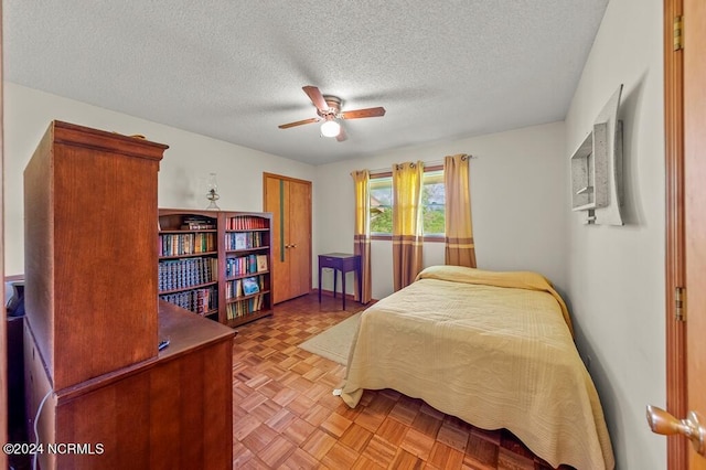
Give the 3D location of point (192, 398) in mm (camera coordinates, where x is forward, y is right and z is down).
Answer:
(970, -601, 614)

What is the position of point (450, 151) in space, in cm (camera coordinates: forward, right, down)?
(334, 126, -107)

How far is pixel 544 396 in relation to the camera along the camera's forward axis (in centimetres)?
129

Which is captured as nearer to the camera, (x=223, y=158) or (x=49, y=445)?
(x=49, y=445)

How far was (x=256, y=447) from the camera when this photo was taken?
4.82ft

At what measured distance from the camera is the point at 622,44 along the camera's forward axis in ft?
3.73

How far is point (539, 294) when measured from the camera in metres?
2.32

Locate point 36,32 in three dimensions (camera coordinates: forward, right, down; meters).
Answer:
(1.44, -1.76, -1.13)

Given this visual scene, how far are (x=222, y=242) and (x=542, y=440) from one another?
10.2 feet

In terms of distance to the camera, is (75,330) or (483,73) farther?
(483,73)

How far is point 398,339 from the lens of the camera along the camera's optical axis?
1749 mm

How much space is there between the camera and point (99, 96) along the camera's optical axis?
2160 millimetres

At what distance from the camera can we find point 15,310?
1457mm

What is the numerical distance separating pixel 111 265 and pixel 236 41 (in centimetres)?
144

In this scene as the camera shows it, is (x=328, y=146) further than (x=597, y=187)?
Yes

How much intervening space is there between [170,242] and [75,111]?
1.31 m

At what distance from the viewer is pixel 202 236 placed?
293 cm

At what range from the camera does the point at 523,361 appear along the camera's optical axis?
136 cm

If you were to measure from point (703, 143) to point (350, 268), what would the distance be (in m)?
3.46

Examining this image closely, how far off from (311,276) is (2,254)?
4259mm

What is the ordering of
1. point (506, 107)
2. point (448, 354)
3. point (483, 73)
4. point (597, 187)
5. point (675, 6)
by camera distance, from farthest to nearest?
1. point (506, 107)
2. point (483, 73)
3. point (448, 354)
4. point (597, 187)
5. point (675, 6)

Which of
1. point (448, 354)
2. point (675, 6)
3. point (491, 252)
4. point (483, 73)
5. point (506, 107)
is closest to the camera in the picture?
point (675, 6)

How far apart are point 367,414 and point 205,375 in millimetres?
1167
